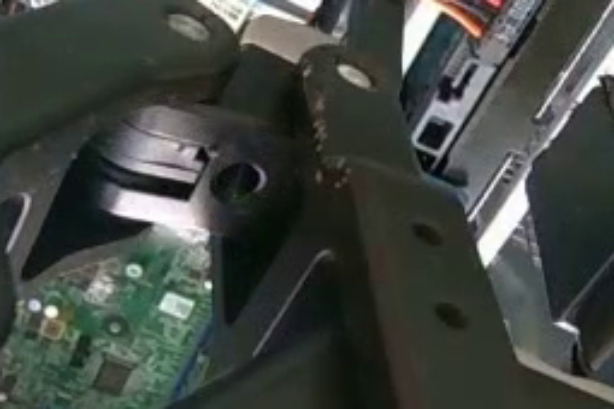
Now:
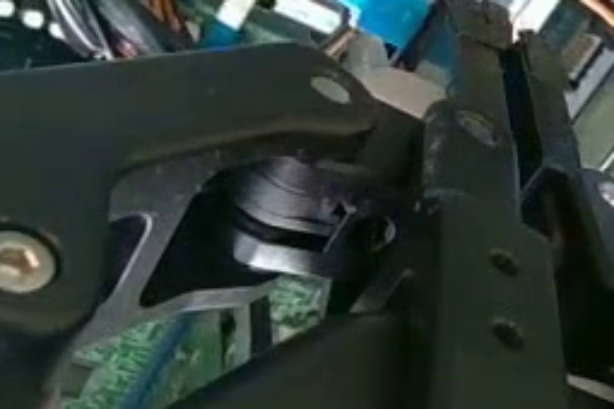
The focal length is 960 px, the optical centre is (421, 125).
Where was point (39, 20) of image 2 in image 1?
hidden
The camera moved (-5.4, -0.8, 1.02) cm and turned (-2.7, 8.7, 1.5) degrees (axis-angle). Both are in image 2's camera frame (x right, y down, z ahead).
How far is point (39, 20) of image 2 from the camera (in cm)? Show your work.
In image 1: hidden, so can't triangulate
Estimated depth ~ 29.9 cm
